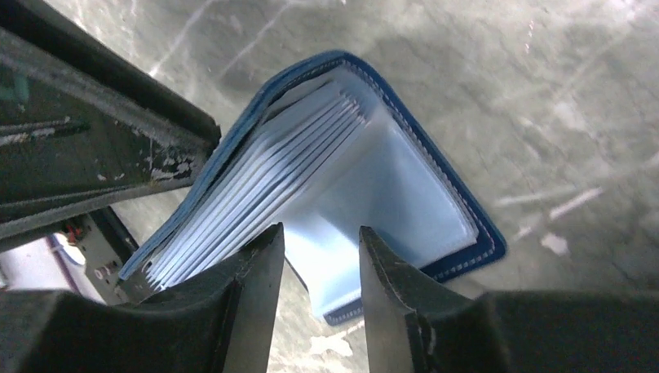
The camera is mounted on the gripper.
depth to point (233,269): 9 centimetres
point (562,157) / point (114,46) distance: 25 centimetres
point (431,336) depth: 5 centimetres
depth at point (114,46): 22 centimetres
point (631,91) to point (219,205) straight line: 12 centimetres
Distance (point (431,336), point (485,20)): 10 centimetres
